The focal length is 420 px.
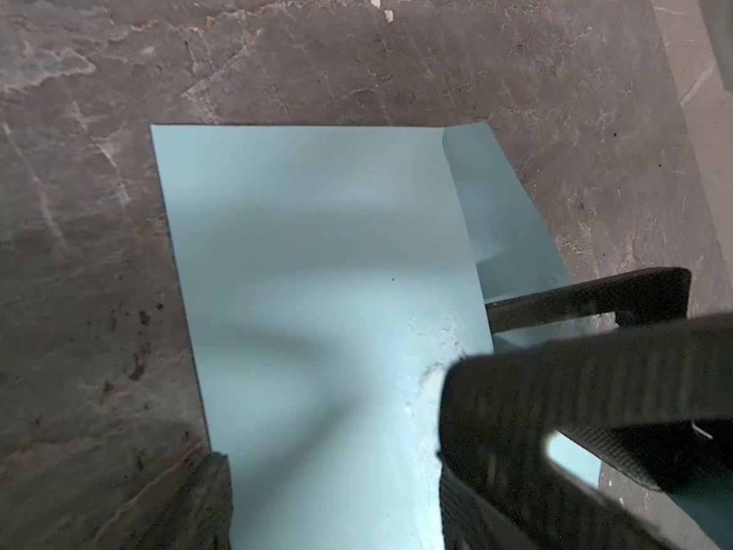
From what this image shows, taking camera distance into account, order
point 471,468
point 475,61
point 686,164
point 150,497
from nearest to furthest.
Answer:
point 471,468 → point 150,497 → point 475,61 → point 686,164

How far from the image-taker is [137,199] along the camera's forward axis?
94mm

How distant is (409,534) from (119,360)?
95mm

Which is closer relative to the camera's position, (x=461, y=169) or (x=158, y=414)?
(x=158, y=414)

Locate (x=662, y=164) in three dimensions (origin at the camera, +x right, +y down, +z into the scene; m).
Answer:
(0.263, -0.094, 0.392)

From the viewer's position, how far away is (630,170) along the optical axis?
0.330m

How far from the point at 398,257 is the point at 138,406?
87 millimetres

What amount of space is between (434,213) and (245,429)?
0.096 meters

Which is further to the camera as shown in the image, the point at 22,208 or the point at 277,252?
the point at 277,252

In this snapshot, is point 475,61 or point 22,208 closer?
point 22,208

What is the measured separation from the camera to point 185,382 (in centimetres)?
9.7

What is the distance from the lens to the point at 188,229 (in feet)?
0.330

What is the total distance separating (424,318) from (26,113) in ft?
0.397

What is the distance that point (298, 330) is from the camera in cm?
11.7

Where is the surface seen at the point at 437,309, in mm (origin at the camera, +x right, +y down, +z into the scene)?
(24, 10, 152)

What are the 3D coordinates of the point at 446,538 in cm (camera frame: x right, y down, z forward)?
(1.6, 5.2, 9.6)

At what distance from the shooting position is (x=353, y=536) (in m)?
0.120

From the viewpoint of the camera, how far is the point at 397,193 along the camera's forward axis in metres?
0.149

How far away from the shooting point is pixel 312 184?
0.127 meters

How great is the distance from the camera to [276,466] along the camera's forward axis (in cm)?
10.8

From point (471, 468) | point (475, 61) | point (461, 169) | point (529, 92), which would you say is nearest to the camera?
point (471, 468)

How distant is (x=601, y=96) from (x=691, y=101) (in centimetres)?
30.8

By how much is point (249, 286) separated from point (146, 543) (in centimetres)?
5.5
